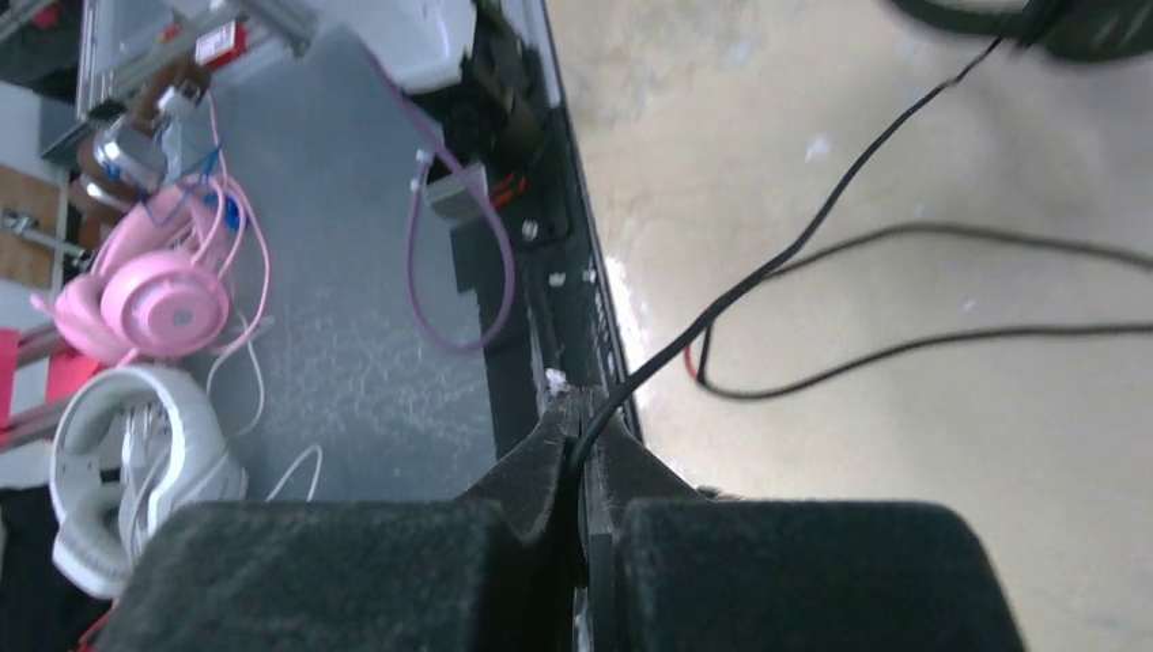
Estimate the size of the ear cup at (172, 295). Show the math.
Real size ~ 9.7 cm
Edge pixels: (135, 346), (195, 264)
Apparent size = sqrt((195 - 135)**2 + (346 - 264)**2) = 102 px
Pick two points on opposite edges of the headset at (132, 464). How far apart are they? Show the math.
Real size ~ 16.4 cm
Edge pixels: (60, 520), (210, 405)
Apparent size = sqrt((210 - 60)**2 + (520 - 405)**2) = 189 px
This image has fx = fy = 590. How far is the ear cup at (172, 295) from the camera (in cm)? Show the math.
Depth = focal length * real size / apparent size = 590 * 9.7 / 102 = 56.1 cm
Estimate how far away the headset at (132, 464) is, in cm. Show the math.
Depth = focal length * real size / apparent size = 590 * 16.4 / 189 = 51.2 cm
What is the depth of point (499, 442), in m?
0.48
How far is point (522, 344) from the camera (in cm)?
48.9
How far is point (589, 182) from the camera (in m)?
0.51
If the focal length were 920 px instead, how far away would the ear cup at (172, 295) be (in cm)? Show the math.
Depth = focal length * real size / apparent size = 920 * 9.7 / 102 = 87.5 cm
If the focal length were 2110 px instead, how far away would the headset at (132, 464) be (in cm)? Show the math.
Depth = focal length * real size / apparent size = 2110 * 16.4 / 189 = 183.1 cm
